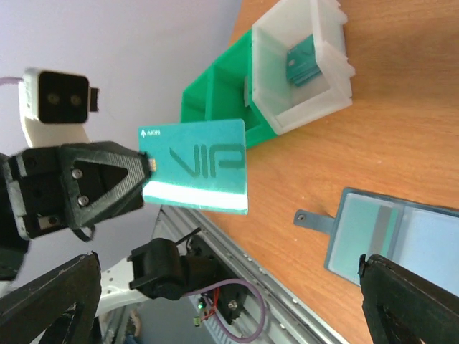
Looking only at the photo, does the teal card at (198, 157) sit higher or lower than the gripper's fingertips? higher
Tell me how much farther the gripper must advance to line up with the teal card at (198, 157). approximately 3.4 in
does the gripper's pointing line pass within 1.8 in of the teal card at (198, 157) yes
